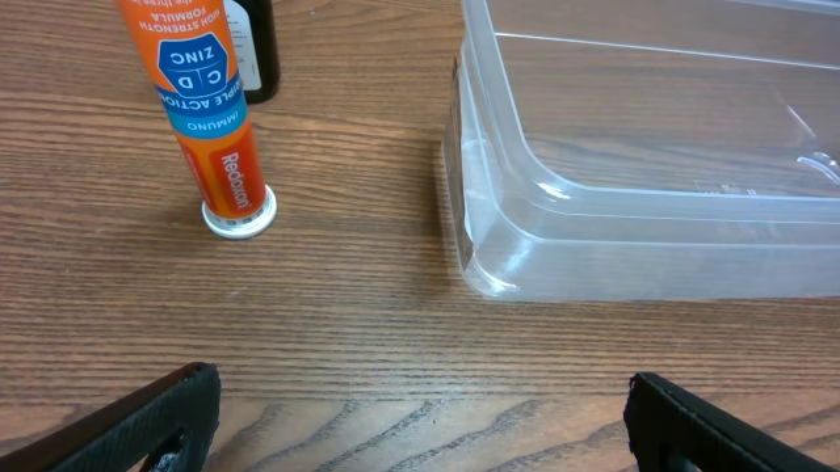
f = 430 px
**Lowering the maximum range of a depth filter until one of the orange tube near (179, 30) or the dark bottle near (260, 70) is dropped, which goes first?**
the dark bottle

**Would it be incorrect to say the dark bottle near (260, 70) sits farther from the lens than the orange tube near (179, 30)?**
no

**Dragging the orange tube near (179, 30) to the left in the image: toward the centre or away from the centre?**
away from the centre

